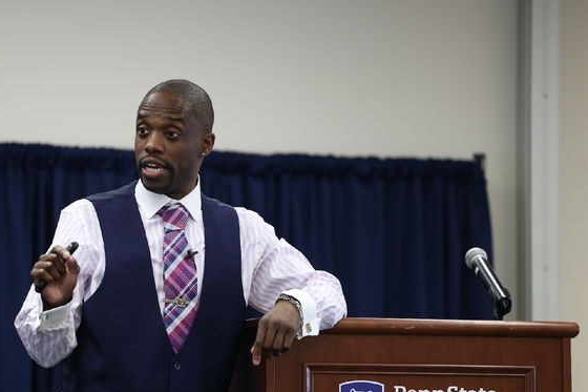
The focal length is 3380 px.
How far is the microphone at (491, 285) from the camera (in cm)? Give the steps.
Edge pixels: (470, 248), (507, 314)
Physical size across the view: about 15.5 cm
Size in pixels = sqrt((507 - 470)^2 + (314 - 248)^2) = 76 px
Distance from the camera = focal length * physical size / size in pixels = 3380 * 15.5 / 76 = 689.3 cm
